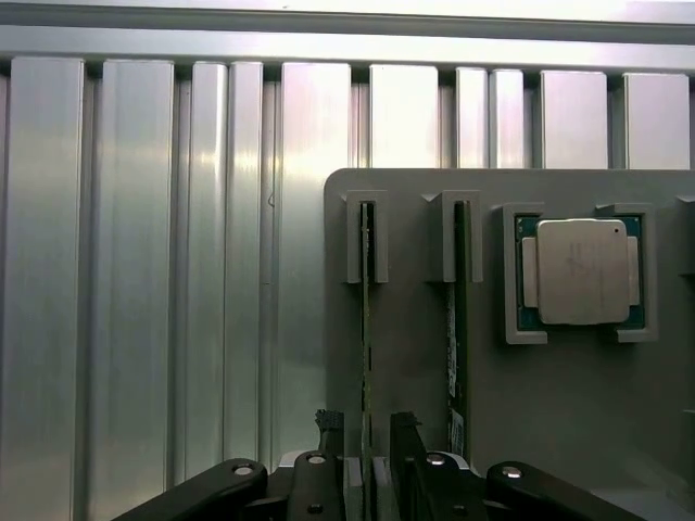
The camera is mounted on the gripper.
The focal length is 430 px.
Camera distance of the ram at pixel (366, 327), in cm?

16.4 cm

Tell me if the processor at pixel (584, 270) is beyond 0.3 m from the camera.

no

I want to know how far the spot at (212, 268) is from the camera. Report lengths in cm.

18.9 cm

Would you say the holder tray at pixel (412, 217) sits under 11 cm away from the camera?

no

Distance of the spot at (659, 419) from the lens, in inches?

7.3 in

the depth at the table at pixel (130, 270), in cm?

18.6 cm

